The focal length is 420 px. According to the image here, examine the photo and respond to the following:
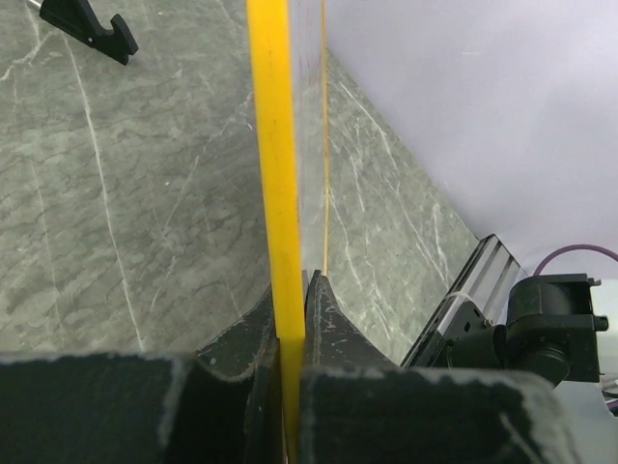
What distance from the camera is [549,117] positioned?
541mm

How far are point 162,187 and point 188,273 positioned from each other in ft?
0.250

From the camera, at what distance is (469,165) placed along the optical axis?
24.51 inches

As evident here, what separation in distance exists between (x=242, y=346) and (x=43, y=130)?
295 mm

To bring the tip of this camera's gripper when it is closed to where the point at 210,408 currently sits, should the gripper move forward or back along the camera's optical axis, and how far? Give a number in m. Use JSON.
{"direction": "back", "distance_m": 0.108}

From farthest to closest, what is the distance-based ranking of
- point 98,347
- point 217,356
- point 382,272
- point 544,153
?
point 544,153 → point 382,272 → point 98,347 → point 217,356

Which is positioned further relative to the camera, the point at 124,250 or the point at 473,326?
the point at 473,326

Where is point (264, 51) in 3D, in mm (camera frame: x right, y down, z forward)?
(-7, -29, 66)

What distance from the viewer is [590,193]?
0.553 meters

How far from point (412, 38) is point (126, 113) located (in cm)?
43.3

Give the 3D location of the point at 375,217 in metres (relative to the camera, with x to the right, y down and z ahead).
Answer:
(0.078, -0.016, 0.486)

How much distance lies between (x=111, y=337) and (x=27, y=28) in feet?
0.852

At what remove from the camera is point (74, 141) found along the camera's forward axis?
31.0cm

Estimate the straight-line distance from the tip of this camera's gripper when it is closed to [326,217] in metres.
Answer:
0.289

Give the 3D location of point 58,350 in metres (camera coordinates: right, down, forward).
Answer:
(-0.143, 0.068, 0.240)

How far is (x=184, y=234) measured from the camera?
32.7 cm

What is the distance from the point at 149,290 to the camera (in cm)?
28.8

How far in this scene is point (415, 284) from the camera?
47.0 centimetres

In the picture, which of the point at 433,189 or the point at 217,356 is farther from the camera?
the point at 433,189

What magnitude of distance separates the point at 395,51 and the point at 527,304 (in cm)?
43.4

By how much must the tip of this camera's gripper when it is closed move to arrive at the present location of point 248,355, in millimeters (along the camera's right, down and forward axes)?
(-9, 5, -71)

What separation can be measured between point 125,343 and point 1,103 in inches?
7.42

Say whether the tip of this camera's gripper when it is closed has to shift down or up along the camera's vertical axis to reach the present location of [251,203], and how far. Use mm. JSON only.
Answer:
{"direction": "up", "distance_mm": 44}

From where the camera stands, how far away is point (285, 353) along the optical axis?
0.286ft

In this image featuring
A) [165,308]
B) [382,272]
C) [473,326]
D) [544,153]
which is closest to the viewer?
[165,308]

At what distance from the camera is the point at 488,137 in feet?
1.946

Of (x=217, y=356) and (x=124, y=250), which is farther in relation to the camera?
(x=124, y=250)
